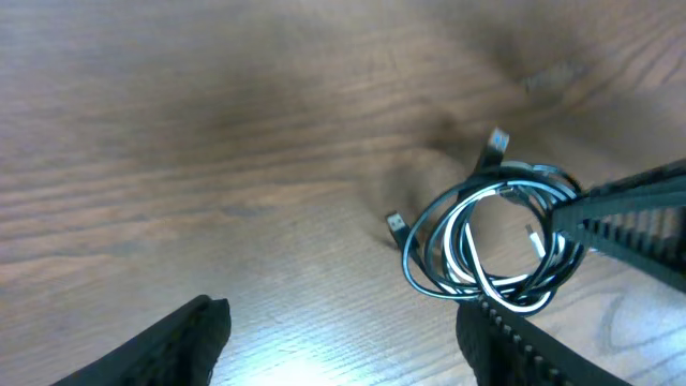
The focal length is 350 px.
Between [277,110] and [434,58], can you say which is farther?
[434,58]

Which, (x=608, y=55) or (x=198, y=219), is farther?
(x=608, y=55)

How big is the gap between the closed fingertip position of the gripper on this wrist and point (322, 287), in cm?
17.8

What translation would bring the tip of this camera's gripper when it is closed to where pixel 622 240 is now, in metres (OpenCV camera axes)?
(0.150, -0.008, 0.090)

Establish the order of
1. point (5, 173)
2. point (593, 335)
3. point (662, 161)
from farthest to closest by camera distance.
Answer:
point (662, 161) > point (593, 335) > point (5, 173)

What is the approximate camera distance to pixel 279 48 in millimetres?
296

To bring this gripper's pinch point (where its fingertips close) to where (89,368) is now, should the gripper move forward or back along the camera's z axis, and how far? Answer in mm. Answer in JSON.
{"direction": "back", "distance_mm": 36}

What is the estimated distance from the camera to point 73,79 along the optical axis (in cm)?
25.6

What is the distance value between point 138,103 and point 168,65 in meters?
0.04

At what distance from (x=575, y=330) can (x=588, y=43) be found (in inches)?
11.91

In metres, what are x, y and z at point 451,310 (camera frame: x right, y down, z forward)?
(0.088, 0.097, 0.288)

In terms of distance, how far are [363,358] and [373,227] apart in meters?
0.10

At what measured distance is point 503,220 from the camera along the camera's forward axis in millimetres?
314

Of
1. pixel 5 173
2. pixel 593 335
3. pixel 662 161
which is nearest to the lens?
pixel 5 173

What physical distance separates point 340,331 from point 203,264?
0.374ft

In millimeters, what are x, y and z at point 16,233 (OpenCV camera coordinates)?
(-220, 27, 230)

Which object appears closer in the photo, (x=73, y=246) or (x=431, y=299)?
(x=73, y=246)

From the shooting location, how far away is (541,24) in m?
0.37

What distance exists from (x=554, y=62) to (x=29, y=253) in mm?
484

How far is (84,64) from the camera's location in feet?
0.85

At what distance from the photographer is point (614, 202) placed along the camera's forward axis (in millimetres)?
176

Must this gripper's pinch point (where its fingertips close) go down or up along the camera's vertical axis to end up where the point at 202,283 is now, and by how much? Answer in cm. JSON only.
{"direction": "down", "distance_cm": 3.1}

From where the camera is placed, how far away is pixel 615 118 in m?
0.37

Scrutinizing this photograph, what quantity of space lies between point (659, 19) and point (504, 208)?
33.1 cm

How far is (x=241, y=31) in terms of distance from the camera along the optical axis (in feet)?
0.96

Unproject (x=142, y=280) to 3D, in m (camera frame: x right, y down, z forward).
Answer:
(-0.142, 0.061, 0.242)

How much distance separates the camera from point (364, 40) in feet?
1.04
